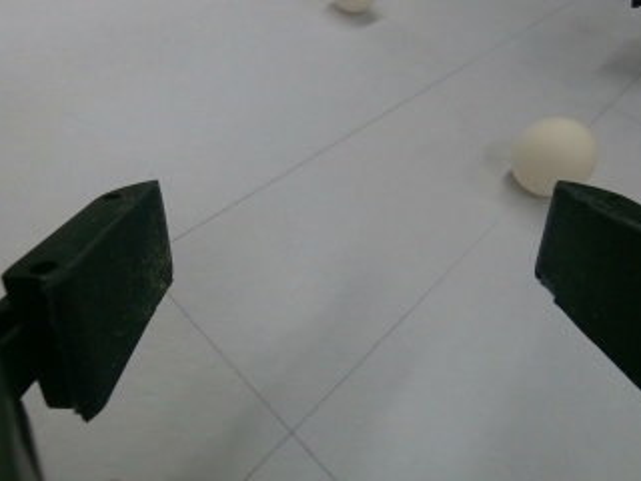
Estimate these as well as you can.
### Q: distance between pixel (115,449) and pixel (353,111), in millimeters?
205mm

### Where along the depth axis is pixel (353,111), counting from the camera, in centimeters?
25.8cm

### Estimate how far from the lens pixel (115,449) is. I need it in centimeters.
13.5cm

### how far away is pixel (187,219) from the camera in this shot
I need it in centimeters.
19.3cm

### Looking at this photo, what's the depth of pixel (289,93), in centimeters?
26.0cm

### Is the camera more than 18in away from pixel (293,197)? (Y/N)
N

